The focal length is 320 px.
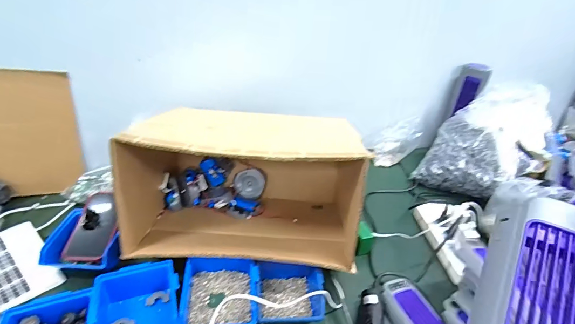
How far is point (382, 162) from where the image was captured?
1066 millimetres

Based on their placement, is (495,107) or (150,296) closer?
(150,296)

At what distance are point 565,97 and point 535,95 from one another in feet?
2.79

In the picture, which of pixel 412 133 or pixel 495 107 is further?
pixel 412 133

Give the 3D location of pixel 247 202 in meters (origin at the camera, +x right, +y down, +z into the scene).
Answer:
(-0.095, 0.096, 0.770)

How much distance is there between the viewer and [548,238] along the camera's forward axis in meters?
0.25

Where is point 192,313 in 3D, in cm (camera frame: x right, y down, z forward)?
(-15.8, 25.1, 53.6)

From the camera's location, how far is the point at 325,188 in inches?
32.41

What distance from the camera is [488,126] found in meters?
0.93

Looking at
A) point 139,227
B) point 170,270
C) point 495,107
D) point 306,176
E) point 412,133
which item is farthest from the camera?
point 412,133

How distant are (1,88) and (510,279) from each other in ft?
3.44

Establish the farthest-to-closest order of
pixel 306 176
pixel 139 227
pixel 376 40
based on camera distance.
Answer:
pixel 376 40, pixel 306 176, pixel 139 227

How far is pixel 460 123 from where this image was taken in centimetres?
100.5

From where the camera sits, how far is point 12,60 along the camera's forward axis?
92.9cm

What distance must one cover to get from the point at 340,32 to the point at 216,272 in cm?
112.9

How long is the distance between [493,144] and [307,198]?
1.791ft

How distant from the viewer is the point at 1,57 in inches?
35.28

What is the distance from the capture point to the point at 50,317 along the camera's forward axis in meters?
0.50

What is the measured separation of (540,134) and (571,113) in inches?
24.52

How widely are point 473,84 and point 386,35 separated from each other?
517mm

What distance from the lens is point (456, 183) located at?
0.92 m

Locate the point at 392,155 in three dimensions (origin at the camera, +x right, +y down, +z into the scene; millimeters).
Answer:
(371, -24, 1135)
